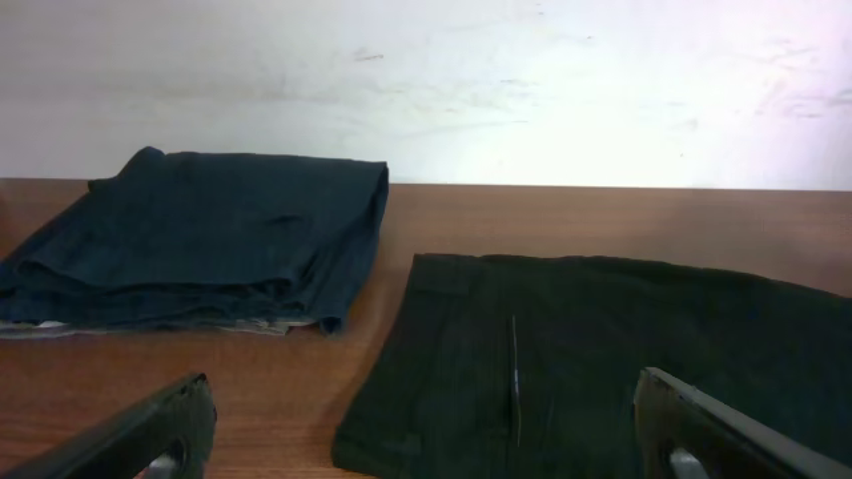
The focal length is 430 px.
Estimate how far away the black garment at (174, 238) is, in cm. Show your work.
Actual size ≈ 30.6 cm
Edge pixels: (33, 235), (375, 243)
Apparent size = √((375 − 33)² + (243 − 235)²) = 342 px
Depth = focal length × actual size ÷ apparent size = 430 × 30.6 ÷ 342 = 38.5 cm
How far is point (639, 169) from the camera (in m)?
0.632
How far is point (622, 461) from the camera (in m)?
0.266
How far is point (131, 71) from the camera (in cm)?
53.0
